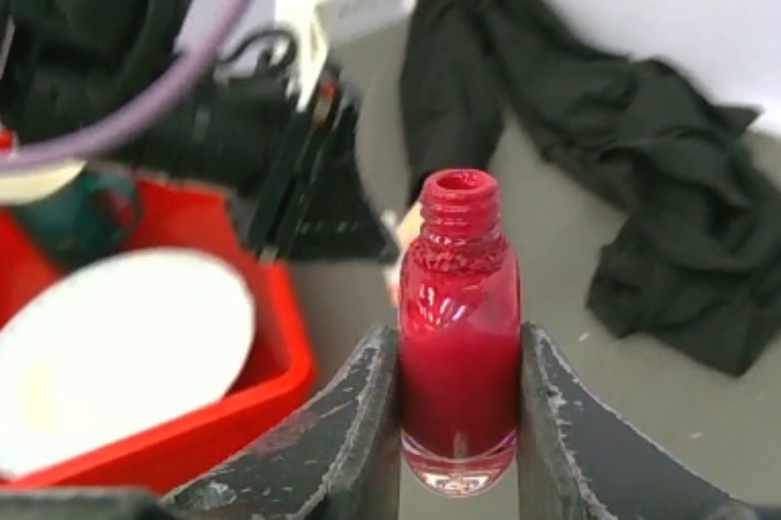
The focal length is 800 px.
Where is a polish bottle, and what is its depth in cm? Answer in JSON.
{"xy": [457, 288], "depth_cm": 11.9}
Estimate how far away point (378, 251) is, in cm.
45.1
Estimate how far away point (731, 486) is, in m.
0.508
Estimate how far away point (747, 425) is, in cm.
53.8
